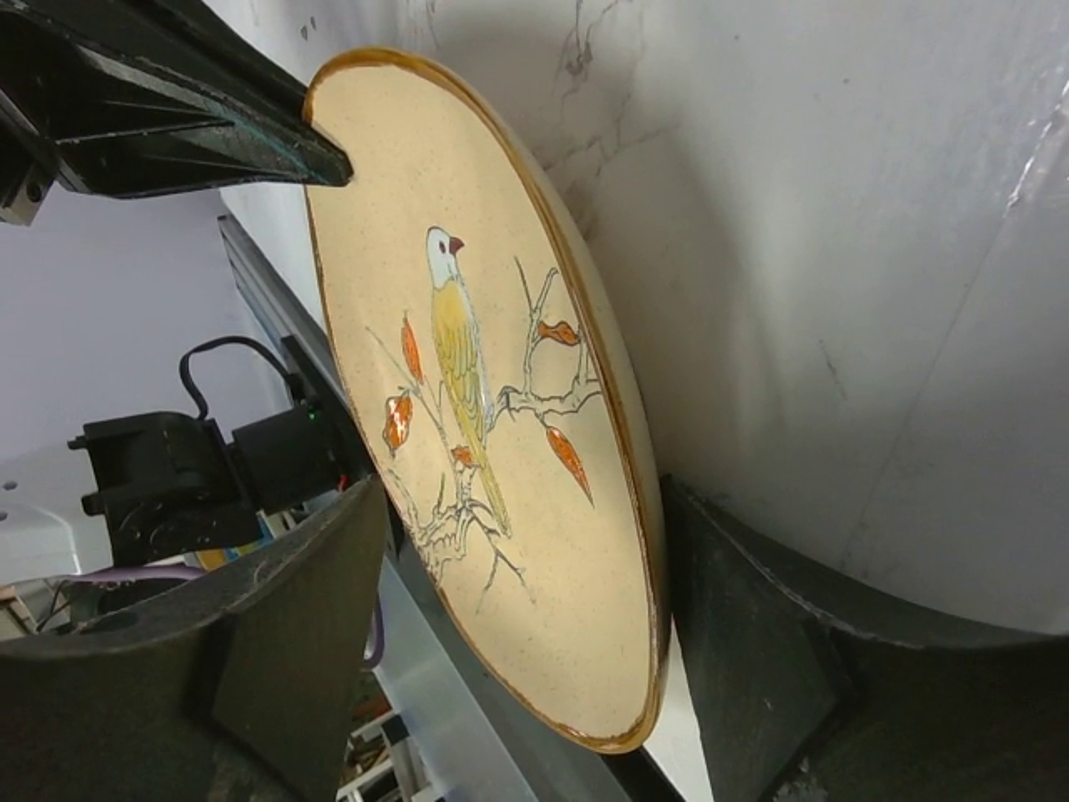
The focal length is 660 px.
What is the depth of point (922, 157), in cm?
7.9
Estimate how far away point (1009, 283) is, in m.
0.076
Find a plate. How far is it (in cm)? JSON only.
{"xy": [485, 366], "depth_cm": 18.7}
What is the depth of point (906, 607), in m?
0.078
